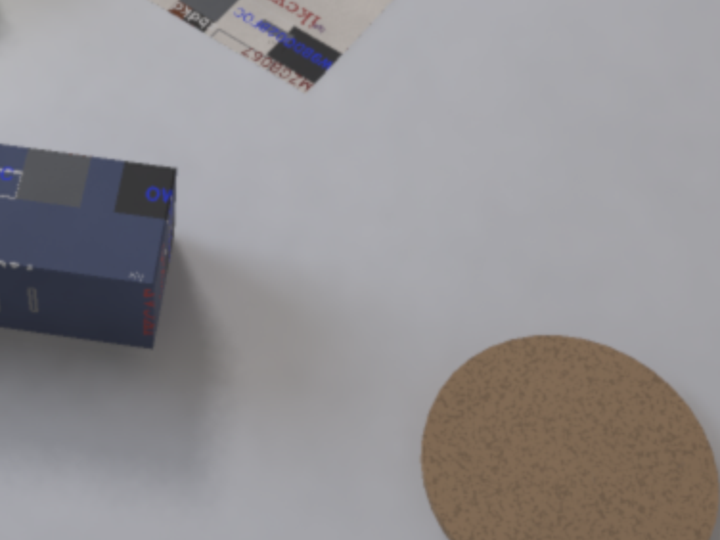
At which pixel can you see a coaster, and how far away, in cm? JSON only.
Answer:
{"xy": [569, 473], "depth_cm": 49.4}

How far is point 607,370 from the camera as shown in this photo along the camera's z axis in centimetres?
51.5

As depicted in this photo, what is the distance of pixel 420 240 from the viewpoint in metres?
0.538

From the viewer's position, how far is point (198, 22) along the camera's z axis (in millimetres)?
578

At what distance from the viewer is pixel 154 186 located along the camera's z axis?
48.9cm

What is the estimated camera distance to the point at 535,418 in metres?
0.503

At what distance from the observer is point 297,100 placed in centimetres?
56.4

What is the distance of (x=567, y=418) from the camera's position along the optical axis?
50.4cm
